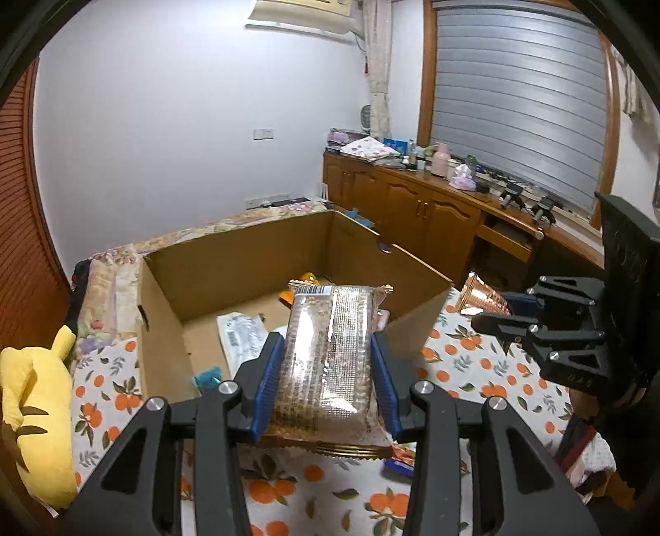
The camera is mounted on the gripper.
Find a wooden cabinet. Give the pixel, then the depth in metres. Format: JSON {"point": [417, 202], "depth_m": 1.508}
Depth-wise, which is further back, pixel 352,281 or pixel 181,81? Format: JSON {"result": "pixel 181,81"}
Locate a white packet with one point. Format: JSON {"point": [241, 334]}
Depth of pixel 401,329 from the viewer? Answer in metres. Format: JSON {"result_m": 0.220}
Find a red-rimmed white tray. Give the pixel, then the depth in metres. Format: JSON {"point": null, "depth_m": null}
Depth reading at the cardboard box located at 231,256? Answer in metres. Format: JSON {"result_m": 0.341}
